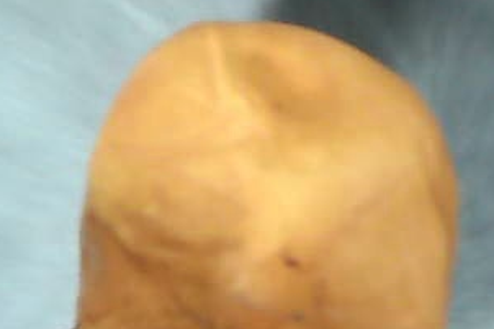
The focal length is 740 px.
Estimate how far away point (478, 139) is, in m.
0.146
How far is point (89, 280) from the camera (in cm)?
8.8
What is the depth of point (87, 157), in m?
0.164
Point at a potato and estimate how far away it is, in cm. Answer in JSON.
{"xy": [267, 283], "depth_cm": 7.9}
